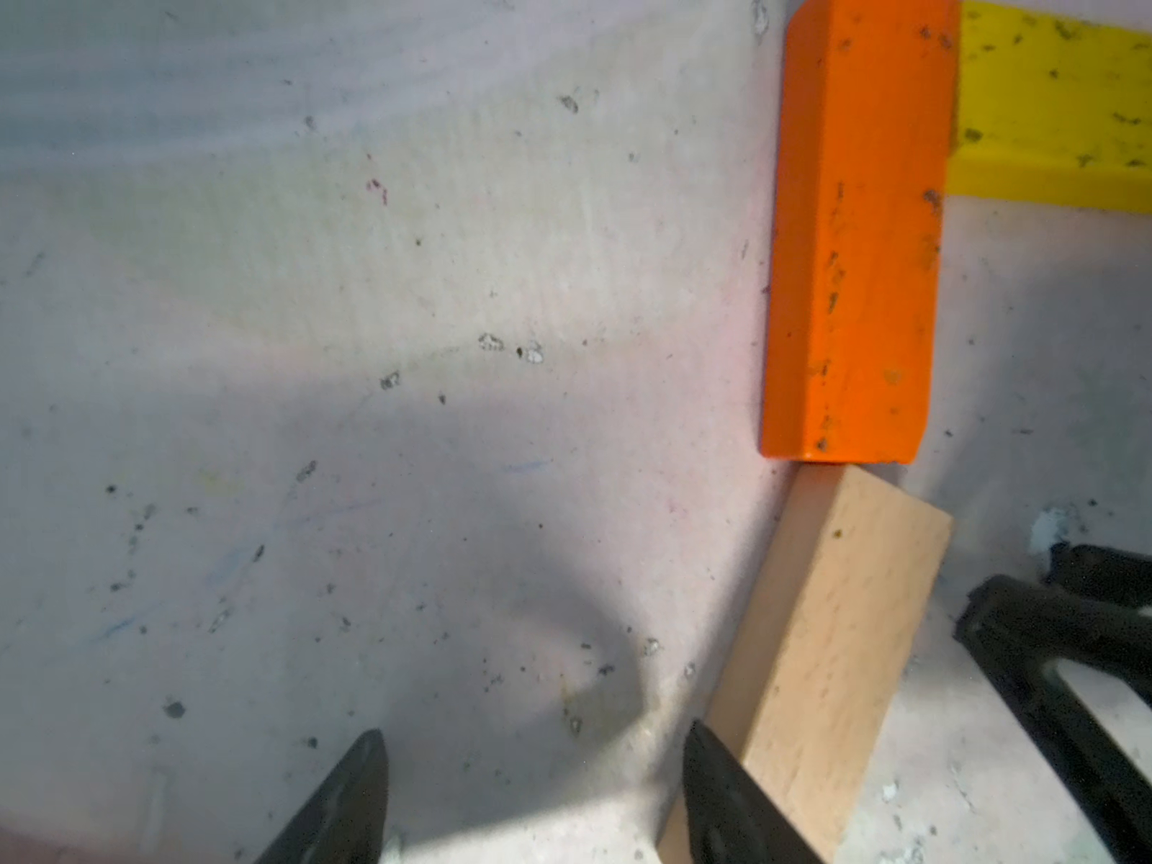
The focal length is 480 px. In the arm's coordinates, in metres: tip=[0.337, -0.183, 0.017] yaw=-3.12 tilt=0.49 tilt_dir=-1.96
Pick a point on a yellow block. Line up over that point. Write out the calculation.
Yellow block: at (1100, 115)
Where the gripper would land: (534, 728)
Error right in the image ≈ 0.118 m
Error up in the image ≈ 0.116 m
Image right, in the arm's axes = (cos(yaw), sin(yaw)) = (cos(-3.12), sin(-3.12)) = (-1.000, -0.022)
Image up, in the arm's axes = (-sin(yaw), cos(yaw)) = (0.022, -1.000)
Move = error right × image right + error up × image up = 0.118 × (-1.000, -0.022) + 0.116 × (0.022, -1.000) = (-0.115, -0.119) m
Target = tip + move = (0.337, -0.183) + (-0.115, -0.119) = (0.222, -0.302) m
Length of the move = √((-0.115)² + (-0.119)²) = 0.165 m
Lined up before moving (within 0.02 m)? 0.165 ≥ 0.02, so no
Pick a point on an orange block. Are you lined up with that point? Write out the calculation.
Orange block: at (870, 52)
Where the gripper would land: (534, 728)
Error right in the image ≈ 0.062 m
Error up in the image ≈ 0.122 m
Image right, in the arm's axes = (cos(yaw), sin(yaw)) = (cos(-3.12), sin(-3.12)) = (-1.000, -0.022)
Image up, in the arm's axes = (-sin(yaw), cos(yaw)) = (0.022, -1.000)
Move = error right × image right + error up × image up = 0.062 × (-1.000, -0.022) + 0.122 × (0.022, -1.000) = (-0.059, -0.123) m
Target = tip + move = (0.337, -0.183) + (-0.059, -0.123) = (0.278, -0.306) m
Length of the move = √((-0.059)² + (-0.123)²) = 0.136 m
Lined up (within 0.02 m)? 0.136 ≥ 0.02, so no
